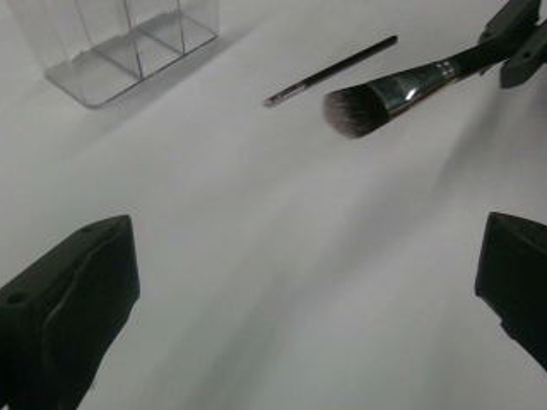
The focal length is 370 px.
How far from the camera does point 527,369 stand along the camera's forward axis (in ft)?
0.568

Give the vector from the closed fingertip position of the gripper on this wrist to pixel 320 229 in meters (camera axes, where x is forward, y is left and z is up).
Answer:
(0.095, -0.018, -0.006)

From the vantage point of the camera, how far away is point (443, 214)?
0.222 meters

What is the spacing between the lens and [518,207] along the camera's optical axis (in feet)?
0.757

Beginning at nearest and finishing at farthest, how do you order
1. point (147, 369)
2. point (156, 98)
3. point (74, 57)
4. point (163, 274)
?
point (147, 369), point (163, 274), point (74, 57), point (156, 98)

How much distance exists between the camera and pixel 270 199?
217 millimetres

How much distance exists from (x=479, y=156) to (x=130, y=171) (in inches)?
8.99

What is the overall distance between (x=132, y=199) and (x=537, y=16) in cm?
23.5

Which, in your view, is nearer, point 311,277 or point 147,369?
point 147,369

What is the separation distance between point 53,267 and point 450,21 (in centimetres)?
40.1

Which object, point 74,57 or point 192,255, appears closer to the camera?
point 192,255

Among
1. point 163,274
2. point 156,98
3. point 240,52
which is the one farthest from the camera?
point 240,52

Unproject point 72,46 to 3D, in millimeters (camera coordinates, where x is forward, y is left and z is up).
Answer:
(209, 114, 90)

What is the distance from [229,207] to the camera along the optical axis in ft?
0.692

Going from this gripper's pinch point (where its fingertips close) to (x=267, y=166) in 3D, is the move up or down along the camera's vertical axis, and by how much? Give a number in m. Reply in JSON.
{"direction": "up", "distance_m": 0.031}

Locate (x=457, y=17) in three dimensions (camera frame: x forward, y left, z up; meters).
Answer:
(0.359, -0.178, 0.182)

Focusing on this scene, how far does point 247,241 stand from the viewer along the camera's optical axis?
0.654 feet

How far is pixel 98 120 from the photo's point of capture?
0.786 ft

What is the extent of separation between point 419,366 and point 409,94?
0.398 ft

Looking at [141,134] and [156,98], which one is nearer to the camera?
[141,134]

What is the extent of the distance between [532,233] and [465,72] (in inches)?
4.52

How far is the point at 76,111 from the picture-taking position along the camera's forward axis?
242 mm

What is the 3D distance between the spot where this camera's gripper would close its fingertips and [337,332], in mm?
85

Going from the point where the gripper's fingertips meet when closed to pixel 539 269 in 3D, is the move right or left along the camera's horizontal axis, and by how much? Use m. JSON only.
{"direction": "right", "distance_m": 0.043}

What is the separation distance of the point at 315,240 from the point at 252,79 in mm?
140

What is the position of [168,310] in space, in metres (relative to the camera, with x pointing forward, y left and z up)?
(0.175, 0.050, -0.050)

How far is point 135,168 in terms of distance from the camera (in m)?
0.220
